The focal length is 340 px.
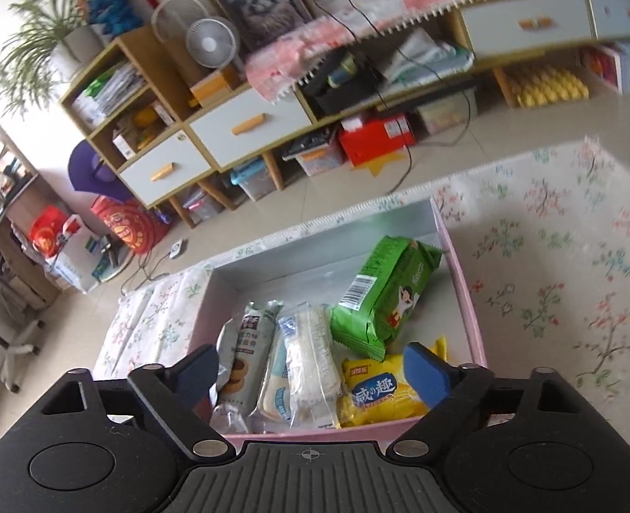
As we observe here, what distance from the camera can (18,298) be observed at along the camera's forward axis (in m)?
1.83

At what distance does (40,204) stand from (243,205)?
4.355 feet

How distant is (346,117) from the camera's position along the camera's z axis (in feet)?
3.36

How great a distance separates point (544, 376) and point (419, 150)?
102.1 centimetres

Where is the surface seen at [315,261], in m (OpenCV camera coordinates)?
(0.000, 0.006, 0.361)

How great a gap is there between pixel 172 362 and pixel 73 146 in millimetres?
1552

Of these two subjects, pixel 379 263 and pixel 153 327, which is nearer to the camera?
pixel 379 263

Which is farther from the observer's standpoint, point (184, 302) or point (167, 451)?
point (184, 302)

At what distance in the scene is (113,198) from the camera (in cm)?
126.0

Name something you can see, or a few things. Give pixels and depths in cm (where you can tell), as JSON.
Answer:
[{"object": "green packet", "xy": [387, 293], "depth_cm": 24.7}, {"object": "yellow packet", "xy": [380, 397], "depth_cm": 21.5}, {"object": "white cookie packet", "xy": [245, 339], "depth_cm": 29.7}, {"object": "clear wrapped packet", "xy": [309, 362]}]

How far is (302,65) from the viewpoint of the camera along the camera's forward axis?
0.87 meters

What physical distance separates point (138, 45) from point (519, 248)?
117.7 centimetres

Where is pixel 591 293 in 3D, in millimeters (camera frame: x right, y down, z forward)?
(217, 27, 202)

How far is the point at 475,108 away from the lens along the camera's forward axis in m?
0.94

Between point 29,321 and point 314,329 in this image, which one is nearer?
point 314,329

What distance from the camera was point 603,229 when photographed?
0.23 metres

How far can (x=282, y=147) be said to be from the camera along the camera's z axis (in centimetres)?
112.9

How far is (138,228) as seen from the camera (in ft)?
4.59
